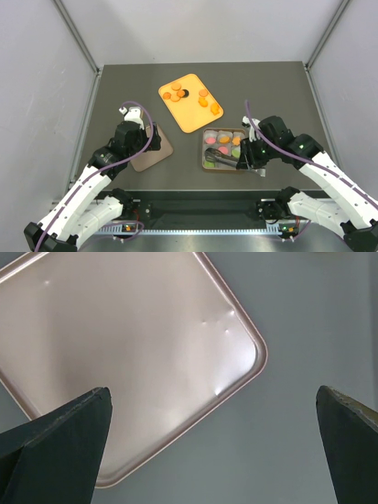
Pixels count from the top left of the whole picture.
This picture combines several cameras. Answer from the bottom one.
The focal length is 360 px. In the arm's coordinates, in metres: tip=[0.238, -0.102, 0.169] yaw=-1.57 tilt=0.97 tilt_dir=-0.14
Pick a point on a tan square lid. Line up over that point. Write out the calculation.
Tan square lid: at (110, 331)
Going straight down, the gripper lands at: (180, 387)
Error right in the picture ~ -0.057 m
Error up in the picture ~ 0.046 m
Picture right, in the arm's axes = (cos(yaw), sin(yaw)) = (cos(-1.57), sin(-1.57)) = (0.001, -1.000)
Picture up, in the arm's axes = (-sin(yaw), cos(yaw)) = (1.000, 0.001)
Move = error right * picture right + error up * picture up = -0.057 * (0.001, -1.000) + 0.046 * (1.000, 0.001) = (0.046, 0.057) m
New position = tip + move = (0.238, -0.102) + (0.046, 0.057) = (0.284, -0.045) m
Length of the move = sqrt(0.046**2 + 0.057**2) = 0.073 m
Lined up before moving (within 0.02 m)? 0.073 >= 0.02, so no
